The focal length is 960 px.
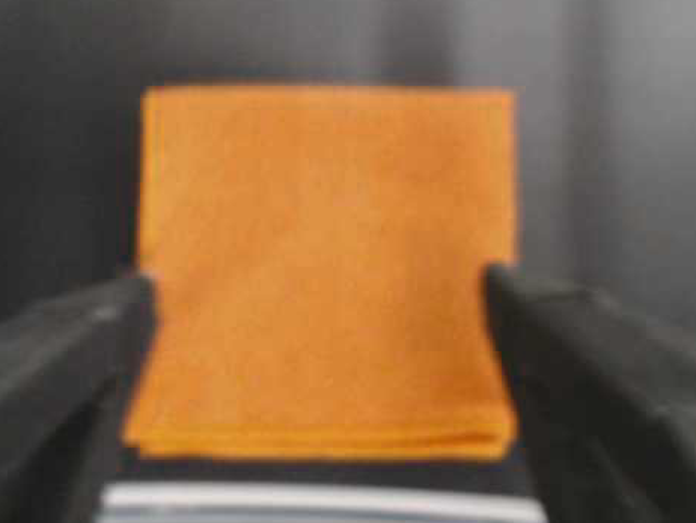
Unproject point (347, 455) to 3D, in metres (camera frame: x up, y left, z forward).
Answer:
(-0.076, 0.000, 0.375)

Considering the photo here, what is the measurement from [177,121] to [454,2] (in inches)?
5.26

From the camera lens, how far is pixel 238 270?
384mm

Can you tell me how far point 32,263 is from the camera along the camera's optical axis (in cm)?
39.5

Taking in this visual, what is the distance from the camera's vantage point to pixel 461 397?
0.373 m

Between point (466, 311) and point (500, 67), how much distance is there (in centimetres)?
11.3

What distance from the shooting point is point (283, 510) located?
1.228 ft

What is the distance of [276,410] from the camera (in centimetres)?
37.0

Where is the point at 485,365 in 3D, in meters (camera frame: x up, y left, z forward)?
(-0.041, -0.054, 0.376)

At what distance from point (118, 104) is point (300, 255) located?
10.7 cm

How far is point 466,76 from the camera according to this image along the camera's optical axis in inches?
16.37

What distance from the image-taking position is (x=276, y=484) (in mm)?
381

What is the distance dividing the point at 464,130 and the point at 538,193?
1.65 inches

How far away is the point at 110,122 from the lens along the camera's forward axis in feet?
1.348
